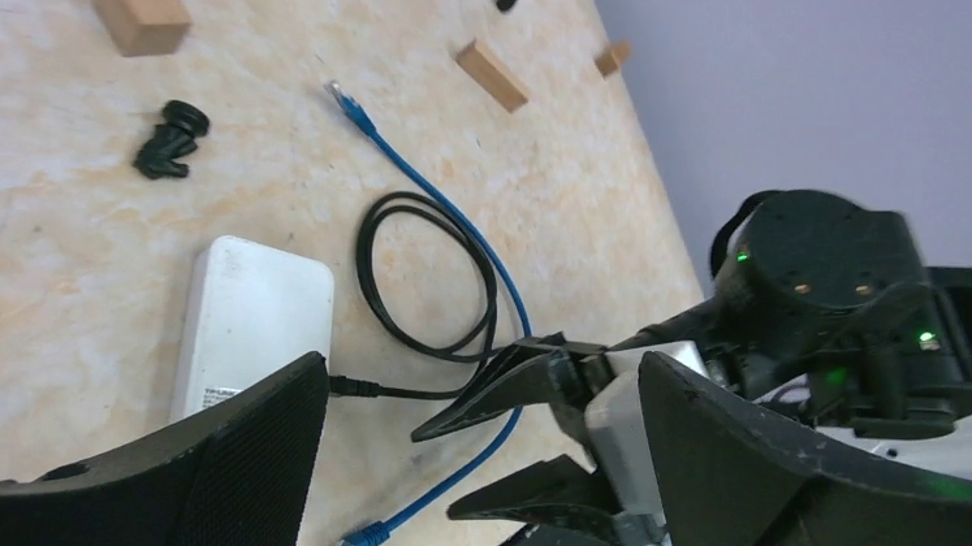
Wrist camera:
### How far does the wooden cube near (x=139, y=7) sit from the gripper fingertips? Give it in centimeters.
26.8

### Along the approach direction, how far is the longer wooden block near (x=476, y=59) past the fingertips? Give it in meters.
0.407

